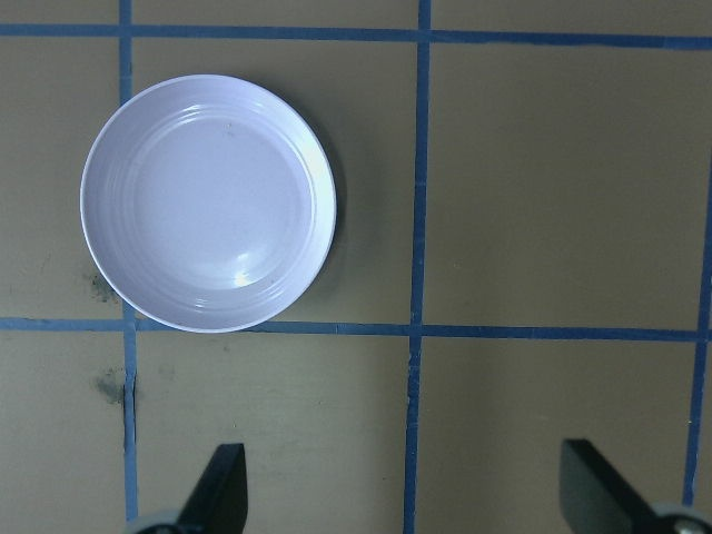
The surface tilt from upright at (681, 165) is 90 degrees.
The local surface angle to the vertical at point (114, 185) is 54 degrees.
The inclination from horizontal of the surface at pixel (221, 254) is 1 degree.
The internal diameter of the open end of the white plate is 19 cm.
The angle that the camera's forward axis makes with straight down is 5 degrees.
